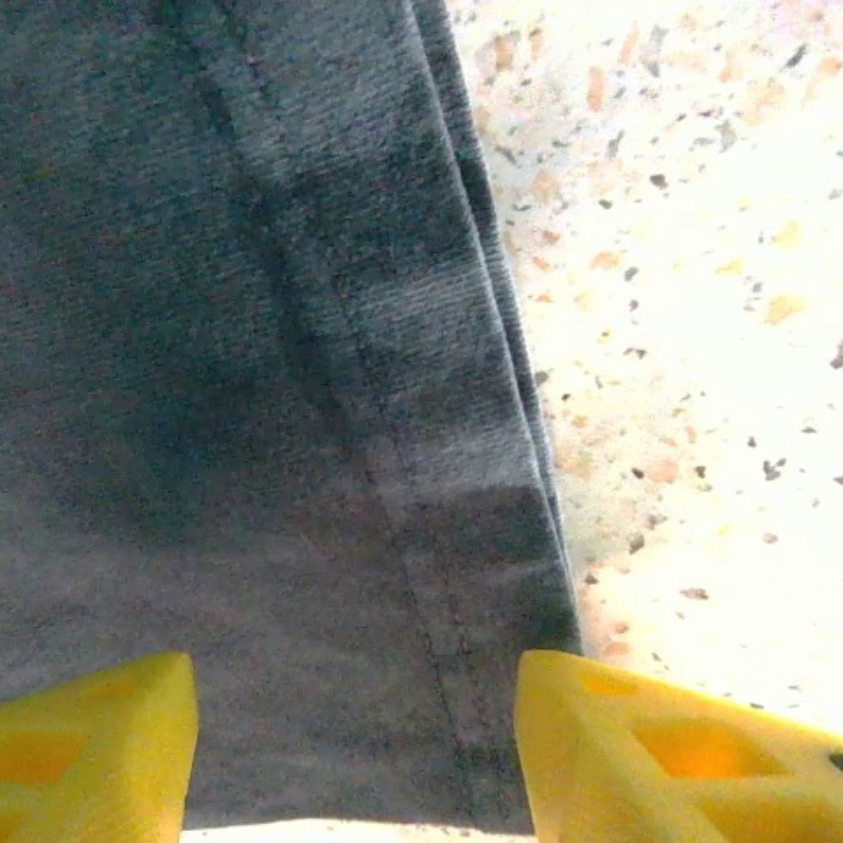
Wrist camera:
To face the grey cloth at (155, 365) head-on, the hand should translate 0.027 m to the left and 0.039 m up.
